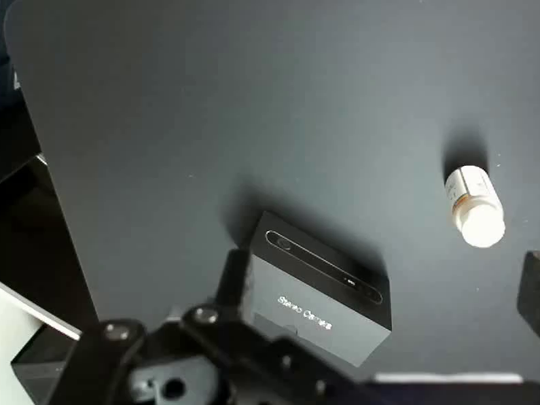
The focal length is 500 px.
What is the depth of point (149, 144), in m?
0.630
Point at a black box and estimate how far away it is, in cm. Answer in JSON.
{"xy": [321, 295], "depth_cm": 59.4}
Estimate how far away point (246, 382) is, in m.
0.091
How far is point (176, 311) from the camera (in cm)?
77.7
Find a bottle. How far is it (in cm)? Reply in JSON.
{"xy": [473, 200], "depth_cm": 52.0}
